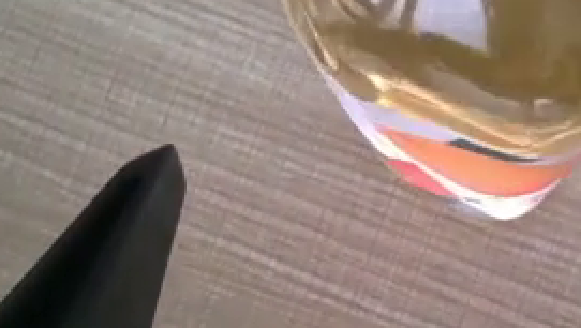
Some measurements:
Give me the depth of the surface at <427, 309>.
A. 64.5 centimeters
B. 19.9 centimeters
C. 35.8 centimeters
B.
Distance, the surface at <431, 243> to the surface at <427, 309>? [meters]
0.020 meters.
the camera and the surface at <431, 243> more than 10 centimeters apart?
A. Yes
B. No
A.
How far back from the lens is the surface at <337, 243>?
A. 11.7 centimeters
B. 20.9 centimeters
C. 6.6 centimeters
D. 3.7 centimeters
B.
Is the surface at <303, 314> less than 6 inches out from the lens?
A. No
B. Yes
A.
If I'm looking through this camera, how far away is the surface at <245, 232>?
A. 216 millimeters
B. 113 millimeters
A.
